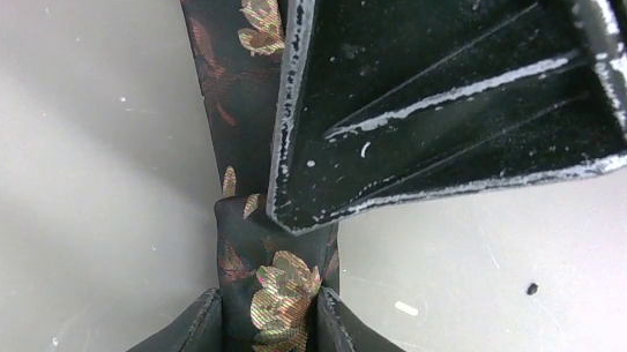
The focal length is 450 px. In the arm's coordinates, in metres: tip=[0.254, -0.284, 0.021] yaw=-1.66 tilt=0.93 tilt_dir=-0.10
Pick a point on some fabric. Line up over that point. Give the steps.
Fabric: at (274, 270)
Where the gripper would land: (268, 299)
Error right in the picture: about 0.002 m
Error up in the picture: about 0.009 m
Picture right, in the arm's axes = (cos(yaw), sin(yaw)) = (cos(-1.66), sin(-1.66)) = (-0.089, -0.996)
Picture up, in the arm's axes = (-sin(yaw), cos(yaw)) = (0.996, -0.089)
Move = error right * picture right + error up * picture up = 0.002 * (-0.089, -0.996) + 0.009 * (0.996, -0.089) = (0.009, -0.003) m
Goal = tip + move = (0.254, -0.284) + (0.009, -0.003) = (0.263, -0.287) m
Distance to move = sqrt(0.009^2 + (-0.003)^2) = 0.009 m
Lined up before the move (within 0.02 m)? 0.009 < 0.02, so yes
